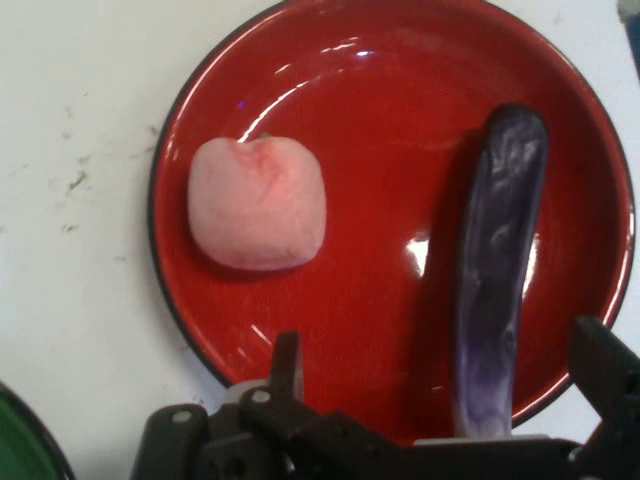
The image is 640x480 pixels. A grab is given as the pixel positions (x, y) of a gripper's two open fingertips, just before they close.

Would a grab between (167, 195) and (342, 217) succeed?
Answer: Yes

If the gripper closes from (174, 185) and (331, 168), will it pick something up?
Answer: Yes

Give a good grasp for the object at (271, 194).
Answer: [[166, 207], [344, 206]]

